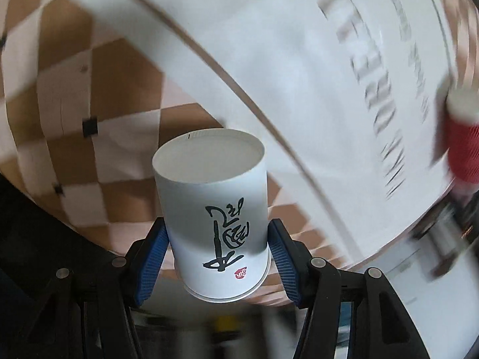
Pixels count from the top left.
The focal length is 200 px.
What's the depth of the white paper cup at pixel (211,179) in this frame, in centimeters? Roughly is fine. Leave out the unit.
8
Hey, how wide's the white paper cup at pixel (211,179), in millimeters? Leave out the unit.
53
